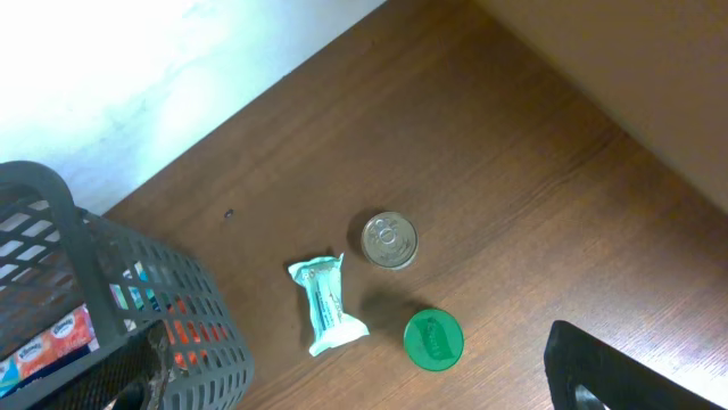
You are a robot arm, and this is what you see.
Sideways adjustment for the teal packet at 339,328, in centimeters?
That's 2.8 cm left.
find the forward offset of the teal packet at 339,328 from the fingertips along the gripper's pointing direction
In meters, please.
0.279 m ahead.
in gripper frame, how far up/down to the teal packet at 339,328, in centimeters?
Shift 25.8 cm down.
